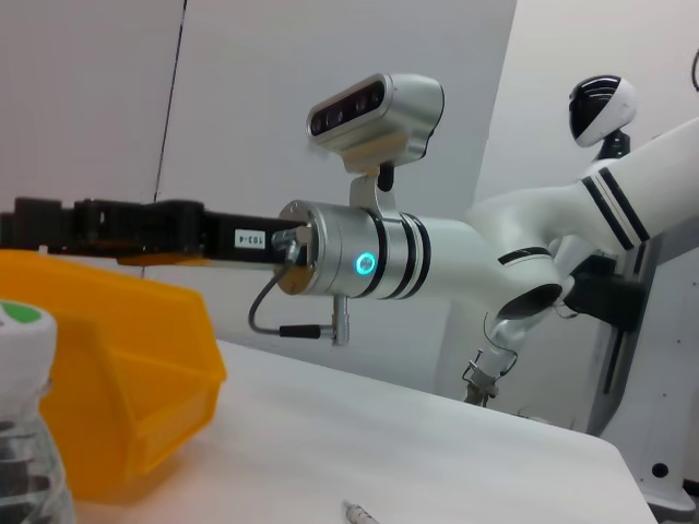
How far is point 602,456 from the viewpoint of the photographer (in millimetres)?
692

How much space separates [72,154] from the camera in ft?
2.56

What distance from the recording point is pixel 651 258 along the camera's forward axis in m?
1.89

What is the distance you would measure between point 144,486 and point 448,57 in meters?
0.59

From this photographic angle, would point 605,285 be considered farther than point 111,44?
Yes

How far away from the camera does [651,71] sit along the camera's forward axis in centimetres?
231.8

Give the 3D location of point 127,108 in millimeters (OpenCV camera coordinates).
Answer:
(-249, -181, 775)

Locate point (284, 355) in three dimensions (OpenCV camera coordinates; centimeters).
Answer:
(-7.5, 11.6, 85.6)

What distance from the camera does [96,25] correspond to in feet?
2.51

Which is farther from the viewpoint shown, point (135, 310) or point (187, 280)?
point (187, 280)

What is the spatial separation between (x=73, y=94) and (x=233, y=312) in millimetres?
321

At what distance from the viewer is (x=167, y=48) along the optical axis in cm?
82.8

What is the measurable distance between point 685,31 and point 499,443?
2.15 metres

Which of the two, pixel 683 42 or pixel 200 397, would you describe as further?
pixel 683 42

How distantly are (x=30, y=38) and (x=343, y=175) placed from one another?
0.39 meters

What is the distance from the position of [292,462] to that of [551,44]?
220.1cm

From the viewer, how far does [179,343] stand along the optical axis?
51.6 cm

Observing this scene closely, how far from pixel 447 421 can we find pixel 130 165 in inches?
18.60

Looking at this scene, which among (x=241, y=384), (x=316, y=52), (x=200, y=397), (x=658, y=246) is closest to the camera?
(x=200, y=397)

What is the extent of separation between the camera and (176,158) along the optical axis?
856mm

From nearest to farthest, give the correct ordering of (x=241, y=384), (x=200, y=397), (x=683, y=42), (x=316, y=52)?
1. (x=200, y=397)
2. (x=241, y=384)
3. (x=316, y=52)
4. (x=683, y=42)

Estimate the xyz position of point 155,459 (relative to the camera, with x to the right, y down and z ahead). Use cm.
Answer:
(-11.7, 12.2, 42.1)

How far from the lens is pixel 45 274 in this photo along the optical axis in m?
0.54
